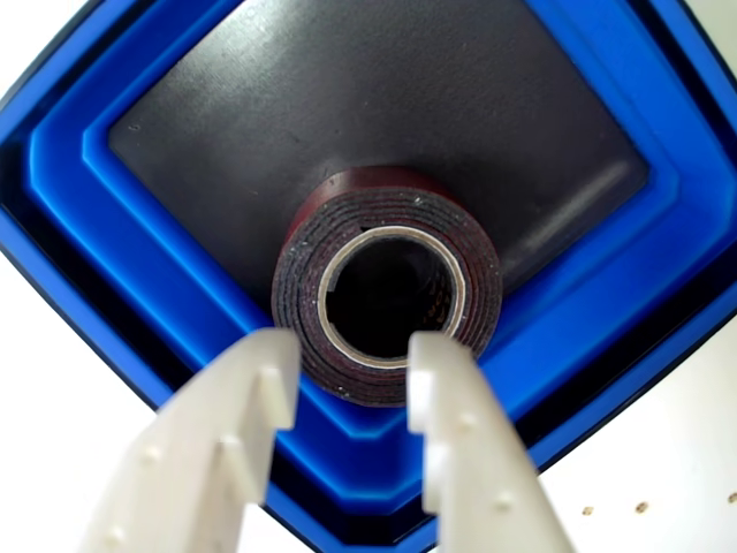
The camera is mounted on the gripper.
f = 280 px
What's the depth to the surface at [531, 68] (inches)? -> About 5.9 inches.
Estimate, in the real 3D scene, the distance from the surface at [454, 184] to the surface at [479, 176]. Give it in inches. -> It comes to 0.6 inches.
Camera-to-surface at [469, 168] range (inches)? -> Estimated at 6.5 inches.
